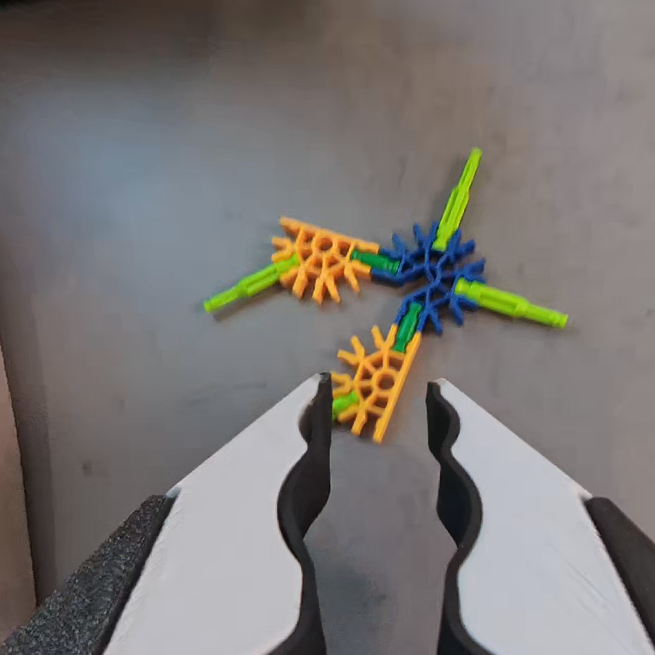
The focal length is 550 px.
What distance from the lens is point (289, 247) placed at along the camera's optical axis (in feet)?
0.67

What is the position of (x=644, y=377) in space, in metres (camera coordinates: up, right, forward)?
(-0.015, 0.100, 0.166)

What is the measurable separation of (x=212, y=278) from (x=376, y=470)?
0.09 meters

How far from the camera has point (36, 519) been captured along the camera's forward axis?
7.85 inches

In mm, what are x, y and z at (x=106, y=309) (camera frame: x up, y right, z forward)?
(4, -81, 221)

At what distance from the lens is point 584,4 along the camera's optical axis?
0.21 meters

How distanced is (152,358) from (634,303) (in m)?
0.17

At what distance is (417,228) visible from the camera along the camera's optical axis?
195mm

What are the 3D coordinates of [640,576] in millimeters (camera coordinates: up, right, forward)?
(-35, 45, 70)

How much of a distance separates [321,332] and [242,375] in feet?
0.10

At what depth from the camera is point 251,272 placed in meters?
0.21

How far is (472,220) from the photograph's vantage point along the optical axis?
0.20 meters

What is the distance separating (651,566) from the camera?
72 mm

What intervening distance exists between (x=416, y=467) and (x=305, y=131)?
0.13m

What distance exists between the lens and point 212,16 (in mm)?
253

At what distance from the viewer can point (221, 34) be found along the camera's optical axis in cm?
24.9

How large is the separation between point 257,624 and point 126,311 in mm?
170

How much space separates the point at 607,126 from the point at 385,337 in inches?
4.08
